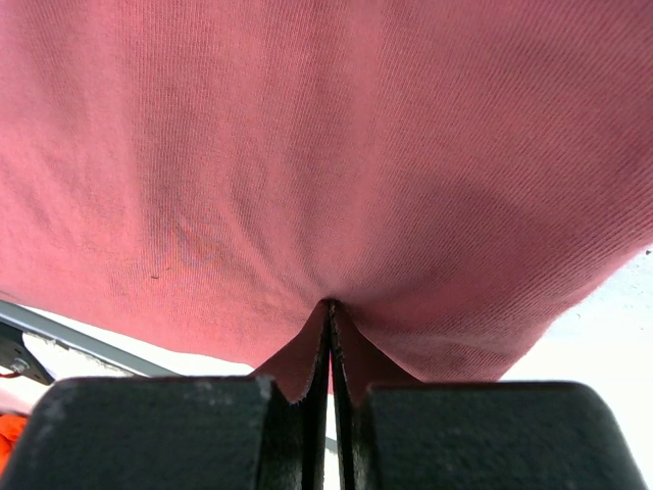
[request] Work out how far the t-shirt @ column 306, row 153 is from the camera's viewpoint. Give it in cm.
[reply] 10.9 centimeters
[request] The spot at column 173, row 166 is how far from the camera (cm)?
[reply] 12.9 centimeters
[request] Can you estimate how far the spot at column 478, row 214 is from the t-shirt @ column 306, row 153 (cm)?
[reply] 4.8 centimeters
[request] Say the depth of the spot at column 249, row 267. Give it in cm.
[reply] 14.7 centimeters
